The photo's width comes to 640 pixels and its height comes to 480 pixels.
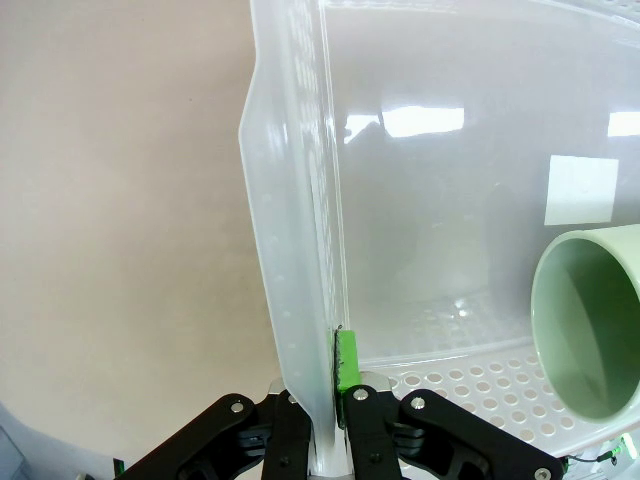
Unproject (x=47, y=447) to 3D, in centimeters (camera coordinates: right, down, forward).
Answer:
(-36.3, 26.9, 32.7)

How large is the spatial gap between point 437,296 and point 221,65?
0.161m

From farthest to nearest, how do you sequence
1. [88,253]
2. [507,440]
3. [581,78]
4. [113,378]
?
[113,378]
[88,253]
[581,78]
[507,440]

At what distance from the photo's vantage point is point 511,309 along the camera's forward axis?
0.192 m

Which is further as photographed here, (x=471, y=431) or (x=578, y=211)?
(x=578, y=211)

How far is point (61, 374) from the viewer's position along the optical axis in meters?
0.251

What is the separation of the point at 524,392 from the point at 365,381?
116mm

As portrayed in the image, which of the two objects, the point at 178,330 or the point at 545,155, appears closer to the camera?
the point at 545,155

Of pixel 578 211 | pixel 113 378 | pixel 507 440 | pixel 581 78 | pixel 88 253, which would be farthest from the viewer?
pixel 113 378

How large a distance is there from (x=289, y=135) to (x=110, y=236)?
0.545ft

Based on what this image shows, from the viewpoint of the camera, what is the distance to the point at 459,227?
170mm

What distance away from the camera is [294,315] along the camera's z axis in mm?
87

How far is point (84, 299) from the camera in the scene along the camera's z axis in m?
0.212

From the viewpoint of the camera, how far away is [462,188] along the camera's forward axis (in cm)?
16.4

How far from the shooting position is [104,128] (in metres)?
0.165

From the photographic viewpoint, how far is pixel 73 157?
17.3 cm

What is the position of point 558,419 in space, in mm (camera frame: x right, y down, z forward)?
(118, 86, 137)

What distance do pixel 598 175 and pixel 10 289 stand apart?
421mm

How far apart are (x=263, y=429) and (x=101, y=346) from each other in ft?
0.673

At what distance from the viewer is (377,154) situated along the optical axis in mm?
159

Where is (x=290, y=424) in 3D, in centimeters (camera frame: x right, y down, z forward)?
(-0.8, 4.7, 8.6)

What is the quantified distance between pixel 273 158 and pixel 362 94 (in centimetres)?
8.8
